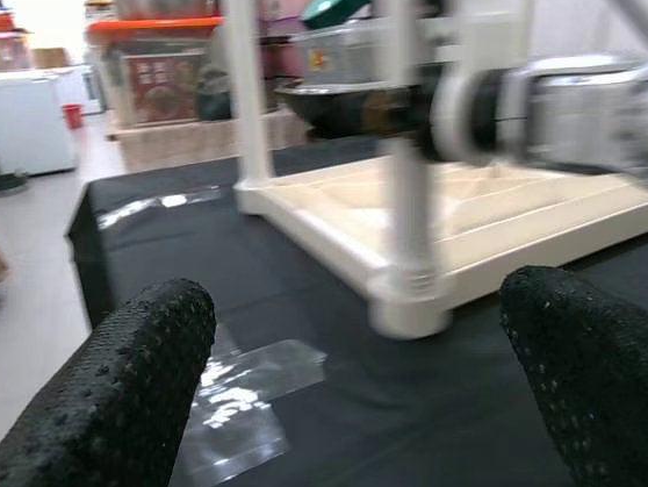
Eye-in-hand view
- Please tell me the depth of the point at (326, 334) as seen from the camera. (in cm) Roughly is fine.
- About 35 centimeters
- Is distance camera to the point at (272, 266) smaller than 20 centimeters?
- No
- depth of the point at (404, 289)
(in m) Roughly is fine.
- About 0.32 meters
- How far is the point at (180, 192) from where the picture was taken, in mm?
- About 703 millimeters
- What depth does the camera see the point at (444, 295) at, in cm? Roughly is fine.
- About 32 centimeters
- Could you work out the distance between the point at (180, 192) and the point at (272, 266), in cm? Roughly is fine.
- About 31 centimeters
